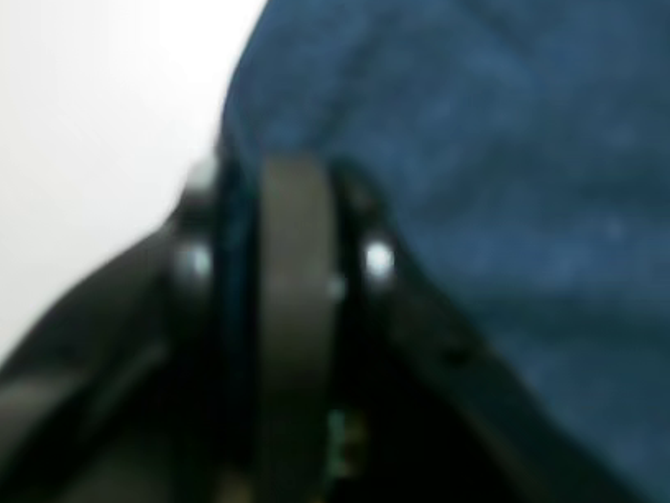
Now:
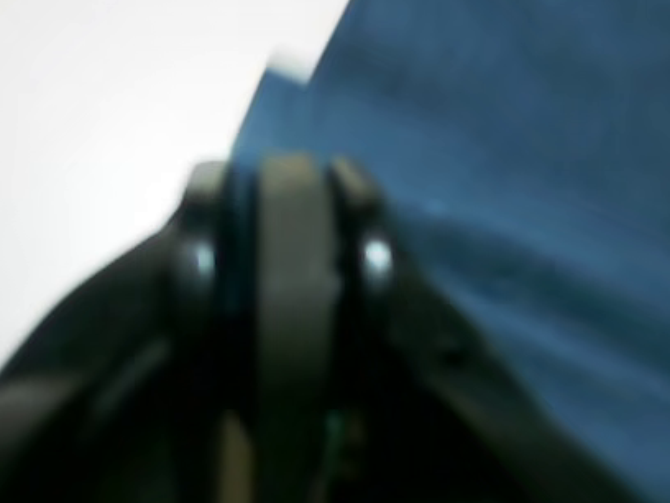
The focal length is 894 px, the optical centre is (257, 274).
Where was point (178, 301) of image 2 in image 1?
on the gripper
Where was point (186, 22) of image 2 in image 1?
out of view
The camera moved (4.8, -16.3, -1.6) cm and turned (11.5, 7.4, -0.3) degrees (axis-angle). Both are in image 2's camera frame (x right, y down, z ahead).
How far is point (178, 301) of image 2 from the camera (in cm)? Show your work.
In image 1: it moves with the camera, so can't triangulate
Estimated depth ≈ 9.6 cm
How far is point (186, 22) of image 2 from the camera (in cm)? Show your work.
In image 1: out of view, so can't triangulate
Estimated depth ≈ 22.9 cm
